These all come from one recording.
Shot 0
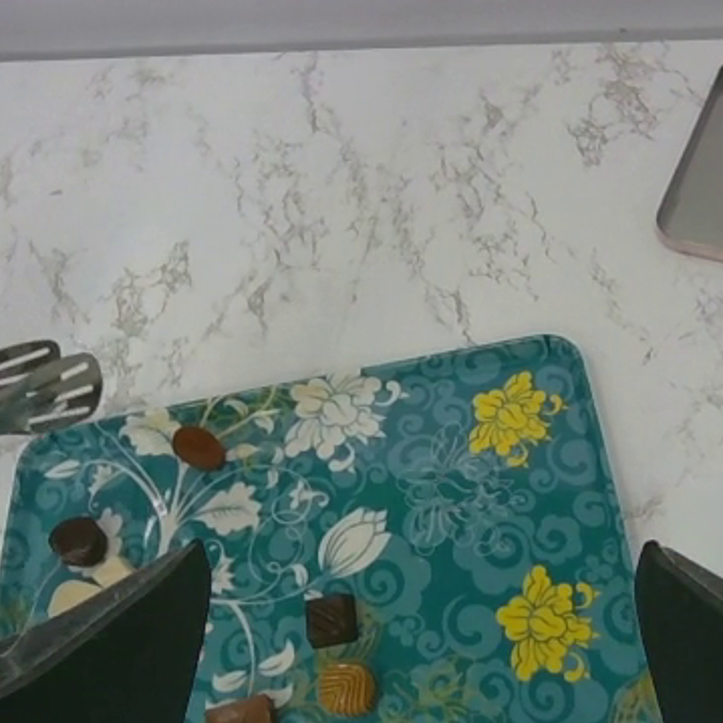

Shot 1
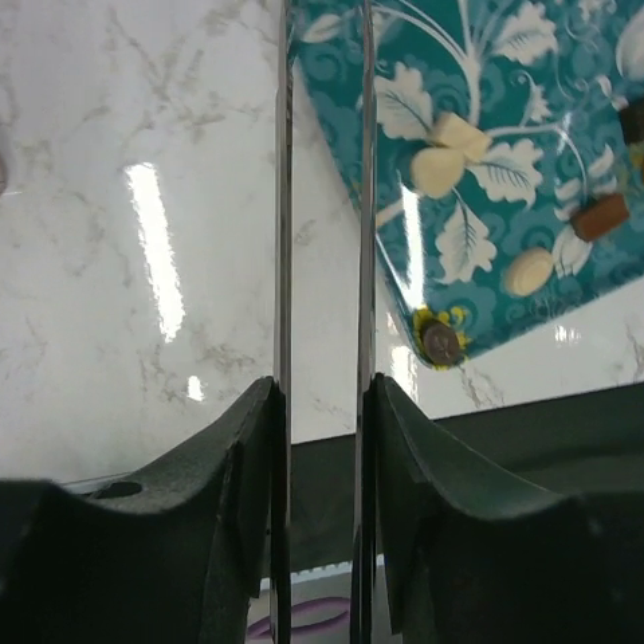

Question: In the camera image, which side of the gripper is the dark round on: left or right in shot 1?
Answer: Right

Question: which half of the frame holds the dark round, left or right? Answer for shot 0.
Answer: Left

